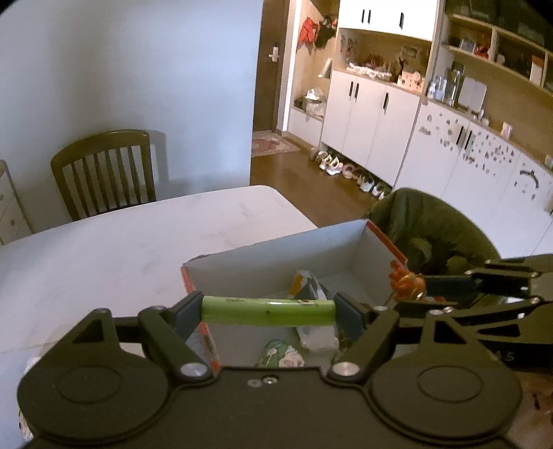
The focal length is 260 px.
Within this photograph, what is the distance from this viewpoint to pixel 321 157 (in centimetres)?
240.7

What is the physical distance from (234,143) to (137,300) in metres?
1.10

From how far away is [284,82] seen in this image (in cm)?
260.9

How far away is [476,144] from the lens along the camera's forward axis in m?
1.18

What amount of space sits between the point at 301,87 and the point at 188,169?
2.11 metres

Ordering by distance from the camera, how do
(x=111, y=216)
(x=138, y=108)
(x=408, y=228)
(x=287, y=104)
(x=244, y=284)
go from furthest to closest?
(x=287, y=104) > (x=138, y=108) > (x=408, y=228) > (x=111, y=216) > (x=244, y=284)

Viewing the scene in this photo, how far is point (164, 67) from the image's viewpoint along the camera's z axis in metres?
0.86

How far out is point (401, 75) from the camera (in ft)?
5.36

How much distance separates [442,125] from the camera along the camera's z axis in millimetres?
1359

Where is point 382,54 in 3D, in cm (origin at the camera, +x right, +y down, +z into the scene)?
(103.0, -168.7, 178.8)

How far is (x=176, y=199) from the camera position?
558mm

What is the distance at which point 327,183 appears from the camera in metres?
2.24

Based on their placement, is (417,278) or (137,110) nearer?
(417,278)

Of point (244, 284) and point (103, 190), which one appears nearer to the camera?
point (244, 284)

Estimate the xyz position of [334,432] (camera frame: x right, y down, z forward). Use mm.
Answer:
(13, 39, 39)

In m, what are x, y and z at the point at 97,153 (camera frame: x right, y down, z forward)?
(-0.731, -0.346, 0.869)

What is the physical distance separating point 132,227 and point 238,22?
1.03 m

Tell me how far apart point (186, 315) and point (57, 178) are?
1086mm

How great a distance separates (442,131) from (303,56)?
6.072ft

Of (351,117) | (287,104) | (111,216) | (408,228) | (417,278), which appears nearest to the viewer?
(417,278)

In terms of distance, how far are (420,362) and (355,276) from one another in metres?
0.39

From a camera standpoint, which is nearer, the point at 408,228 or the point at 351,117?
the point at 408,228

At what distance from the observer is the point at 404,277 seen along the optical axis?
18.1cm
